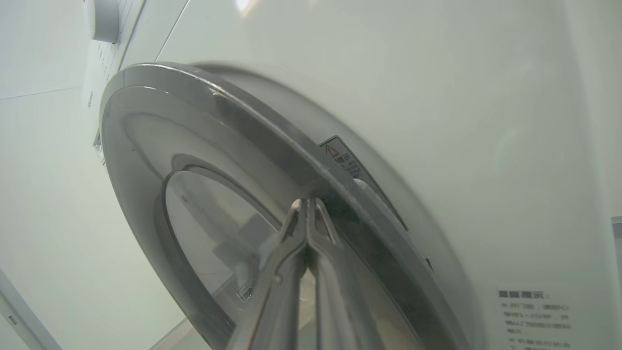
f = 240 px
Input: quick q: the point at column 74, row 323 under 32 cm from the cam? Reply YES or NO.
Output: NO
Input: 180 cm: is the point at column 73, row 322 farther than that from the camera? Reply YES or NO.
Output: NO
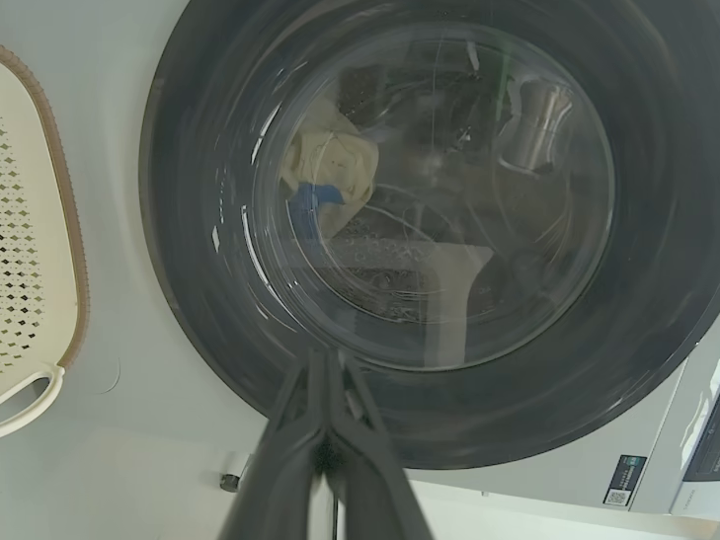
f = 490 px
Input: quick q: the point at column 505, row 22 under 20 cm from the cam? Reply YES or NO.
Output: NO
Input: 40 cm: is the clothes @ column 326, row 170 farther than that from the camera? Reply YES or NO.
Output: YES
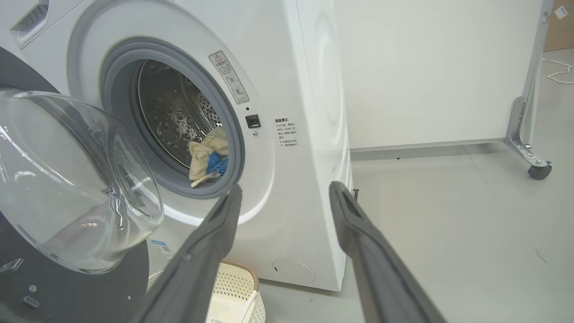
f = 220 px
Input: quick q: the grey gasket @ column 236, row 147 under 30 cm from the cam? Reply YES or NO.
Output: NO
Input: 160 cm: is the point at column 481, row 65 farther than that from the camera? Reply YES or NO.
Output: NO
